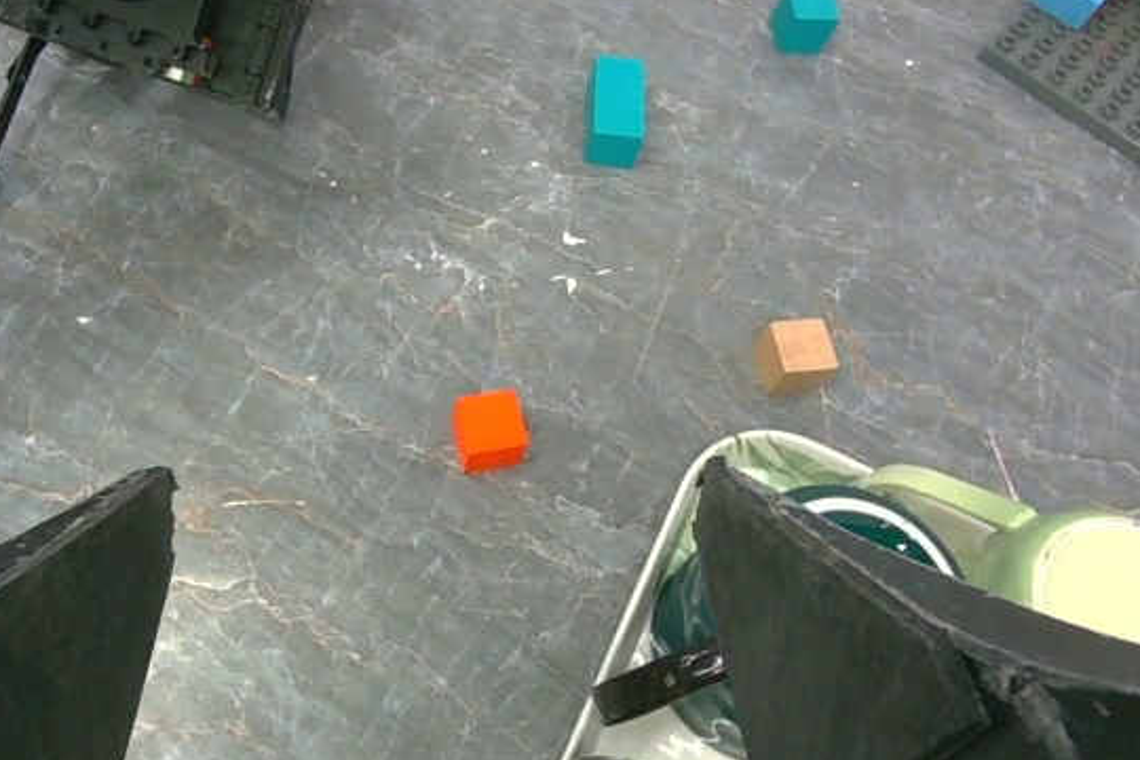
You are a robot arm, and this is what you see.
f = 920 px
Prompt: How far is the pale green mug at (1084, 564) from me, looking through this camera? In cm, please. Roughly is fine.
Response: It's 29 cm away.

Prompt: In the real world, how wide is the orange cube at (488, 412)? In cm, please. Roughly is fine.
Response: Around 3 cm across.

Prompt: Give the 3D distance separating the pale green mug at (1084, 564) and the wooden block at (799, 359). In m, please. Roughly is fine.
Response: I'd say 0.13 m.

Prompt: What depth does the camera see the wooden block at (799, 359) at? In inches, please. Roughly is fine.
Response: Maybe 15 in.

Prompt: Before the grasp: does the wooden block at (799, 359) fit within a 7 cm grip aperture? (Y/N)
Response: Y

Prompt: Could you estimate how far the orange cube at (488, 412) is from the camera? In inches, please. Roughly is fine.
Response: 15 in or so.

